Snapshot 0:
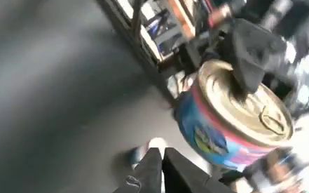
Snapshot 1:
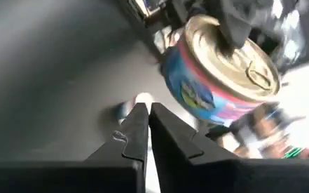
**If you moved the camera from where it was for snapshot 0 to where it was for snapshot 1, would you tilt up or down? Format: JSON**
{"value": "down"}

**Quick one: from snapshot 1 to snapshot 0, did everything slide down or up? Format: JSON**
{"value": "down"}

